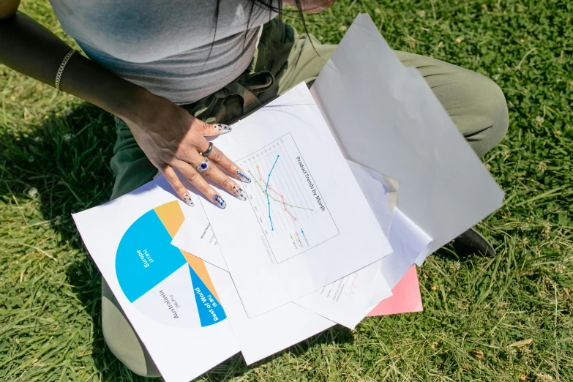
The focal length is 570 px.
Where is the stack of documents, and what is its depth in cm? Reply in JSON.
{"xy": [275, 235], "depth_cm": 77.2}
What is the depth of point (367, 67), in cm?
69.9
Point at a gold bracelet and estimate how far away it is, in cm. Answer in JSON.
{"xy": [62, 67], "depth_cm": 73.9}
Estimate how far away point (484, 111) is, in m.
0.821
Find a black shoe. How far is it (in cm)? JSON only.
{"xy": [473, 244], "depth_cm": 96.4}
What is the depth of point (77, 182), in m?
1.086
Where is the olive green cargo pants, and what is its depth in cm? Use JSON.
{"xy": [266, 85], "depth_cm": 83.1}
